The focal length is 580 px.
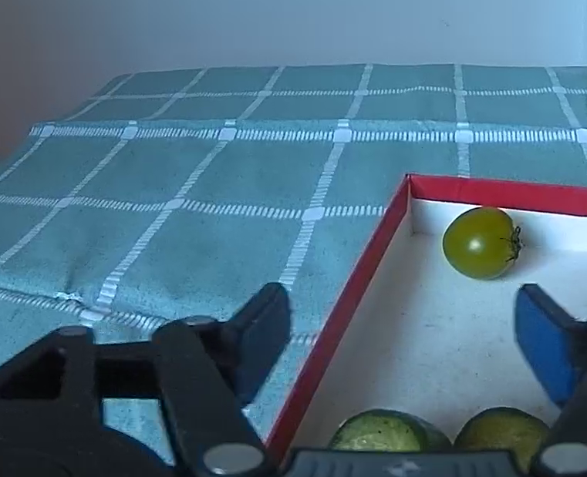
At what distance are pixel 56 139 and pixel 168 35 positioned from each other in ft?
1.056

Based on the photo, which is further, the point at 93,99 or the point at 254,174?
the point at 93,99

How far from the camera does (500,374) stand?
215mm

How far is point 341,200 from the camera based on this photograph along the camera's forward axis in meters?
0.350

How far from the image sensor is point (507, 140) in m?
0.394

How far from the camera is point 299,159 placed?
40.3cm

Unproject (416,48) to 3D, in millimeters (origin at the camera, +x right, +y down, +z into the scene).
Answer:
(166, -261, 746)

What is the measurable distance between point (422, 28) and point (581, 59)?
0.251m

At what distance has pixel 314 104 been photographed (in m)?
0.496

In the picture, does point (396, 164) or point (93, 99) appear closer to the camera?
point (396, 164)

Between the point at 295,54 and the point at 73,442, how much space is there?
741 mm

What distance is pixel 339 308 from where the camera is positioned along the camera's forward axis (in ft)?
0.715

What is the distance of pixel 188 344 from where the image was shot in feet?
0.318

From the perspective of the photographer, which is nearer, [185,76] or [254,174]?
[254,174]

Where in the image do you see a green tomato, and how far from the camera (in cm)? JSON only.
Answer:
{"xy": [480, 243], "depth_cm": 24.9}

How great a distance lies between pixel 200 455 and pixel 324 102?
0.451 m

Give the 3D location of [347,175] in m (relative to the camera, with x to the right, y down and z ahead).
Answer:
(0.035, -0.041, 0.375)

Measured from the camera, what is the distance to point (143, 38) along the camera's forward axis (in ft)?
2.436
